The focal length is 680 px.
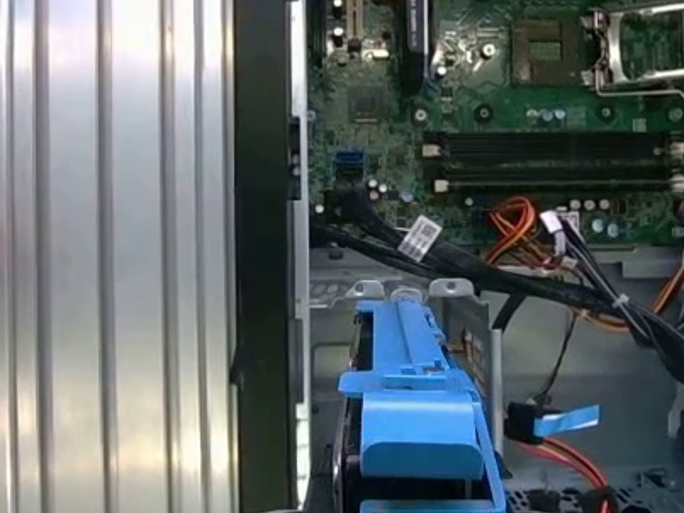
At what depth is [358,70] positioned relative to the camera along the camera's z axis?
15.87 inches

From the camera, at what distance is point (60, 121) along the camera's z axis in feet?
1.39

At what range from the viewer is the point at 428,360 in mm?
151

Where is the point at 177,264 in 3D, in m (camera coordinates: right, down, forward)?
(-0.103, 0.004, 0.426)

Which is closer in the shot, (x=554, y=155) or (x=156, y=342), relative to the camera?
(x=554, y=155)

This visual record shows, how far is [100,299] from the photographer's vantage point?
16.85 inches

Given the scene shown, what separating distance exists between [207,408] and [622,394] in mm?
262

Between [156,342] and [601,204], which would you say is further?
[156,342]

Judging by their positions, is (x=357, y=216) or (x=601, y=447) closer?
(x=357, y=216)

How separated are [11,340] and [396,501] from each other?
38.5 centimetres

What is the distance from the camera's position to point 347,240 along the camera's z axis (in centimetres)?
35.6

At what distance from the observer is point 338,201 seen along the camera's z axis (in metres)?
0.37

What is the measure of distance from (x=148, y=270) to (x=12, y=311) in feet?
0.29

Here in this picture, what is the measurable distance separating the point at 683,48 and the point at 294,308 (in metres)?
0.30

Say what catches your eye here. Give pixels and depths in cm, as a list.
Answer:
- motherboard (499, 28): 40.1 cm

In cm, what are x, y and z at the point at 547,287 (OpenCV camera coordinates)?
(10.8, 1.6, 35.2)

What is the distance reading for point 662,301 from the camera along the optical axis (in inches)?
15.35

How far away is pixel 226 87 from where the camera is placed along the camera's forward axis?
0.42m
